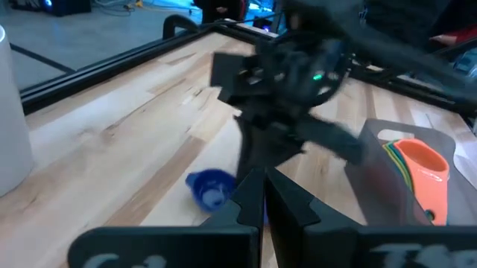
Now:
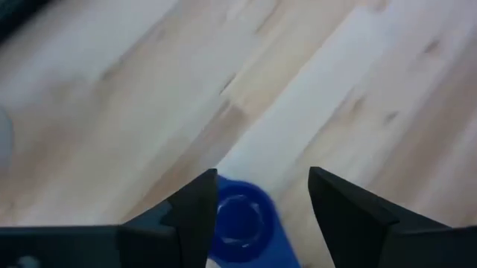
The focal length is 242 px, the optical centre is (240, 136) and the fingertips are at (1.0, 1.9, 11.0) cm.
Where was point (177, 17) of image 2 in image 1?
[152, 103]
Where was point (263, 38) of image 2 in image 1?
[203, 111]
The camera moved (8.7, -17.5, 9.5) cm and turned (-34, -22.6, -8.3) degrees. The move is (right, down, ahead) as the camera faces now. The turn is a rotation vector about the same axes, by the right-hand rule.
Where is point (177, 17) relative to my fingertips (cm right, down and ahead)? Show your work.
Same point in image 1: (152, 103)
Lens distortion: small
Without the rotation = (152, 103) rotated by (34, 22.6, 8.3) degrees = (262, -82)
Parallax in y = -82 - 17 = -99 px
Pixels from centre = -82 - 136 = -218 px
Depth = (focal length × move down - pixels from centre × move ahead) / parallax = (242 × (-17.5) - (-218) × 9.5) / (-99) = (-4235 - (-2071)) / (-99) = -2164 / (-99) = 21.9 cm
Right of the camera ≈ -5.8 cm
Down from the camera ≈ -10.9 cm
From the fingertips = (right, down, depth) - fingertips = (-5.8, -10.9, 21.9) - (1.0, 1.9, 11.0) = (-6.8, -12.8, 10.9) cm
If I closed now, would that point be between the fingertips? no
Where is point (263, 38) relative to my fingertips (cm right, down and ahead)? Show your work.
Same point in image 1: (203, 111)
Lens distortion: small
Without the rotation = (203, 111) rotated by (34, 22.6, 8.3) degrees = (325, -70)
Parallax in y = -70 - 38 = -108 px
Pixels from centre = -70 - 136 = -206 px
Depth = (focal length × move down - pixels from centre × move ahead) / parallax = (242 × (-17.5) - (-206) × 9.5) / (-108) = (-4235 - (-1957)) / (-108) = -2278 / (-108) = 21.1 cm
Right of the camera = (x - centre x) × depth / focal length = (263 - 240) × 21.1 / 242 = 2.0 cm
Down from the camera = (y - centre y) × depth / focal length = (38 - 136) × 21.1 / 242 = -8.5 cm
From the fingertips = (right, down, depth) - fingertips = (2.0, -8.5, 21.1) - (1.0, 1.9, 11.0) = (1.0, -10.4, 10.1) cm
If I closed now, would that point be between the fingertips? no
